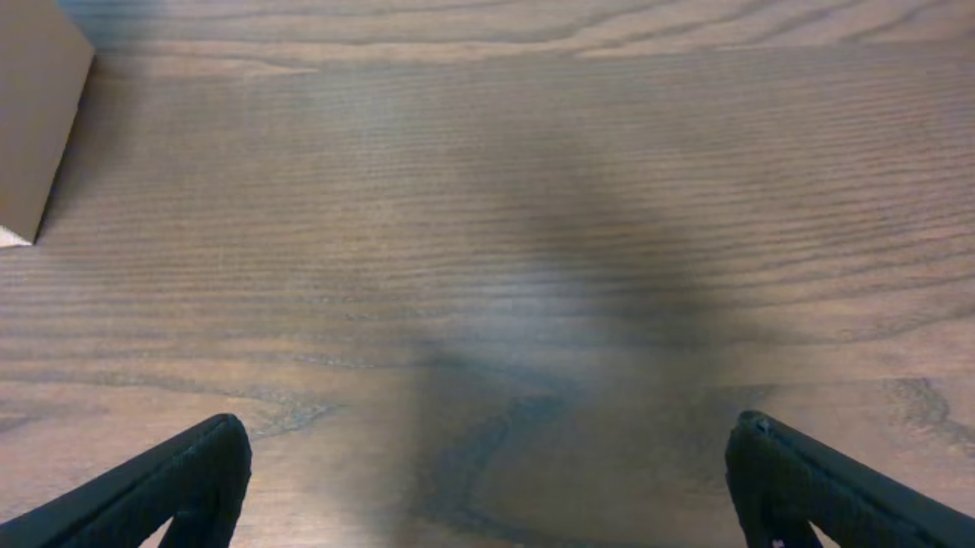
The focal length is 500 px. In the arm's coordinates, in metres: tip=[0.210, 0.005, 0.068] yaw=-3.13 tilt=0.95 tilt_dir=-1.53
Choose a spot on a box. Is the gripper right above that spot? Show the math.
Box: pixel (46, 47)
Where the gripper would land: (493, 495)
Offset right in the picture ≈ -0.223 m
Offset up in the picture ≈ 0.202 m
Picture right, in the arm's axes = (cos(yaw), sin(yaw)) = (cos(-3.13), sin(-3.13)) = (-1.000, -0.012)
Picture up, in the arm's axes = (-sin(yaw), cos(yaw)) = (0.012, -1.000)
Move = offset right × picture right + offset up × picture up = -0.223 × (-1.000, -0.012) + 0.202 × (0.012, -1.000) = (0.225, -0.199) m
Goal = tip + move = (0.210, 0.005) + (0.225, -0.199) = (0.435, -0.194) m
Length of the move = √(0.225² + (-0.199)²) = 0.300 m
Lined up (within 0.02 m)? 0.300 ≥ 0.02, so no
